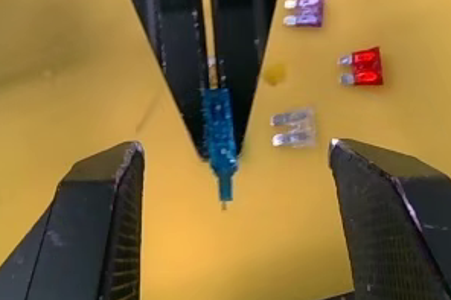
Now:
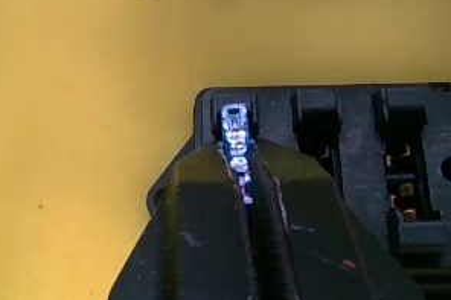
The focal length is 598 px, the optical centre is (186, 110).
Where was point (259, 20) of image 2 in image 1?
[222, 279]
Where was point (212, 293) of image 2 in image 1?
on the gripper
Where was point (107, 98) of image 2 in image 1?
out of view
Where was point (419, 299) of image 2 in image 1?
on the gripper
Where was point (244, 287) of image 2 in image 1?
on the gripper
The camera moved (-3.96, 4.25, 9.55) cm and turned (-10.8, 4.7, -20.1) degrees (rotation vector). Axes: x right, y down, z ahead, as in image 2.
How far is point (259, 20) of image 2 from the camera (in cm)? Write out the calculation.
In image 1: (222, 279)
Lens distortion: small
With the camera's turn undone = (222, 279) rotated by (10.8, -4.7, 20.1) degrees = (134, 158)
Shift in y = 158 - 20 = 138 px
Pixels from centre = 158 - 110 = 48 px
Depth = (focal length * move down - pixels from centre * move ahead) / shift = (598 * 4.25 - 48 * 9.55) / 138 = (2541.5 - 458.4) / 138 = 2083.1 / 138 = 15.1 cm
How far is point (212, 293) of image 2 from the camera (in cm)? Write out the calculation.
In image 1: it moves with the camera, so can't triangulate
Depth ≈ 6.2 cm
